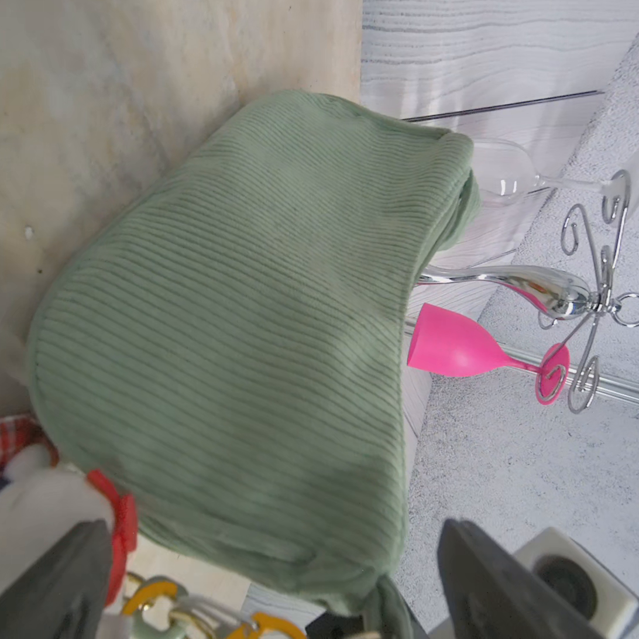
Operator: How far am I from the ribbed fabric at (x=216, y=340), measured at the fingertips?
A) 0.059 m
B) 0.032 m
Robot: A) 0.059 m
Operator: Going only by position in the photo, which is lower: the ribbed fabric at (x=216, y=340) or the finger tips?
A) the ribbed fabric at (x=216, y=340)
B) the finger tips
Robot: B) the finger tips
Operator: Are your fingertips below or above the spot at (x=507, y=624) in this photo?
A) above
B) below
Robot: A) above
